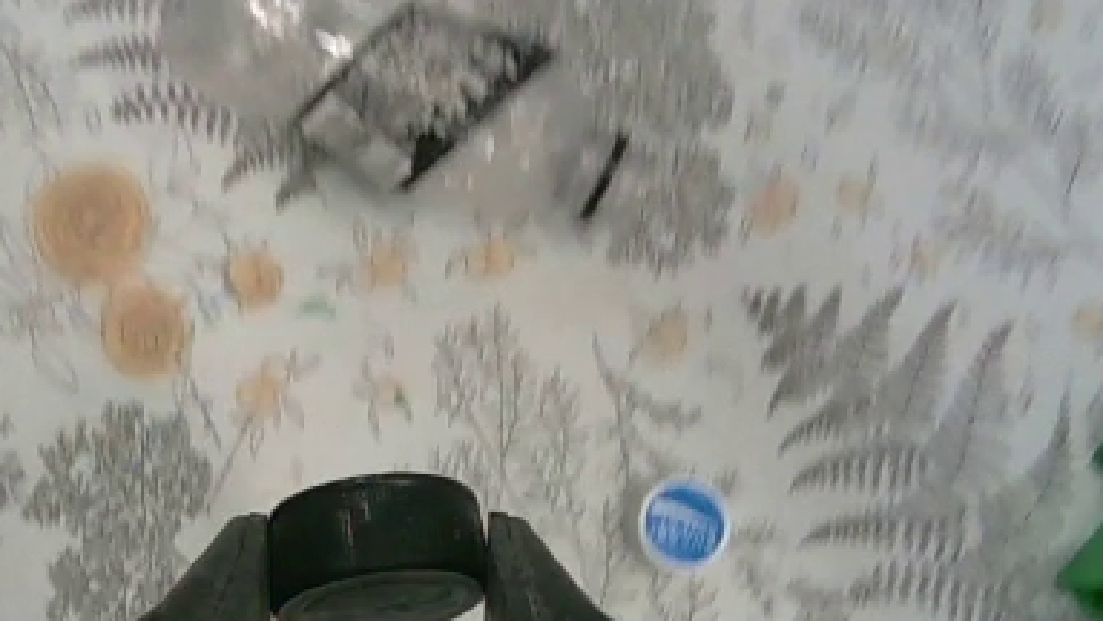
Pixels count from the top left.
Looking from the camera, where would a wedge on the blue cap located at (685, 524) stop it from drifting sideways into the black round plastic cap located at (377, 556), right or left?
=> left
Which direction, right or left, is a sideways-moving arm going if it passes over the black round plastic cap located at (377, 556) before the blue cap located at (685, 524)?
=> right
